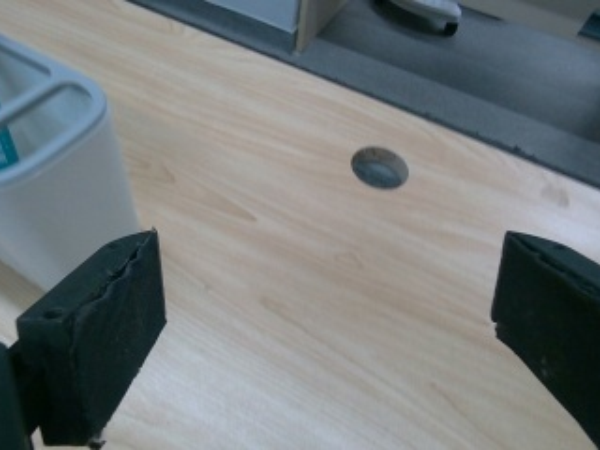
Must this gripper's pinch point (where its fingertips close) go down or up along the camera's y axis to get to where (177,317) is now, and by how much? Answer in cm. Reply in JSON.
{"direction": "down", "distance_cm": 5.1}

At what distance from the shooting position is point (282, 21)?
141.8 centimetres

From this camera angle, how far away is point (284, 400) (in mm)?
230

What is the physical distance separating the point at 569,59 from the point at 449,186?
1789 mm

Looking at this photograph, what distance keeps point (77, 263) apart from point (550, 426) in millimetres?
289

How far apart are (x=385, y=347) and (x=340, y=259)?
6.7 cm

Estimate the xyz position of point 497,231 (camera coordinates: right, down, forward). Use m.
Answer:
(0.155, 0.005, 0.321)

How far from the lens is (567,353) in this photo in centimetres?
7.4

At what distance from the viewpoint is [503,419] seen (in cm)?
23.9

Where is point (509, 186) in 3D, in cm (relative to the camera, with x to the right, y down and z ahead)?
(18.0, -3.3, 35.1)

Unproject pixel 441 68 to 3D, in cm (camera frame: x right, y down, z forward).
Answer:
(52.9, -58.6, 152.5)

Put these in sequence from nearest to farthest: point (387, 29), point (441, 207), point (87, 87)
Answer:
point (87, 87) → point (441, 207) → point (387, 29)

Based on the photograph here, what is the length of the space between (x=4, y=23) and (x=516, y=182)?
516 millimetres

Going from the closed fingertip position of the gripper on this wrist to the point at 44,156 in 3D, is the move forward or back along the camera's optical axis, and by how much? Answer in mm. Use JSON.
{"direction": "forward", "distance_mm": 53}

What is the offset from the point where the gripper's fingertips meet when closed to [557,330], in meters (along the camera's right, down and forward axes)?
(0.041, 0.013, -0.036)

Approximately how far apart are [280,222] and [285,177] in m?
0.045

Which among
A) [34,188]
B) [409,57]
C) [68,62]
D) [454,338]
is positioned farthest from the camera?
[409,57]

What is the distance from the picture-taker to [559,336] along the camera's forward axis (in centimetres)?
7.6

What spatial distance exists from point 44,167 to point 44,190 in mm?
12

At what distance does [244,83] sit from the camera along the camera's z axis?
39.2cm

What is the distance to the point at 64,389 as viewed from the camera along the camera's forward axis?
2.42 inches

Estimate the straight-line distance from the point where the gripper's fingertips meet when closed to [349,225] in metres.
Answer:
0.197

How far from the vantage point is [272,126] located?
0.361 m

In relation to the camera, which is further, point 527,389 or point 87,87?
point 527,389

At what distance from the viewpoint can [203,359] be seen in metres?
0.238

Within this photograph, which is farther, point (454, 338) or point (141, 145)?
point (141, 145)

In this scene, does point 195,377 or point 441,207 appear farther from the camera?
point 441,207
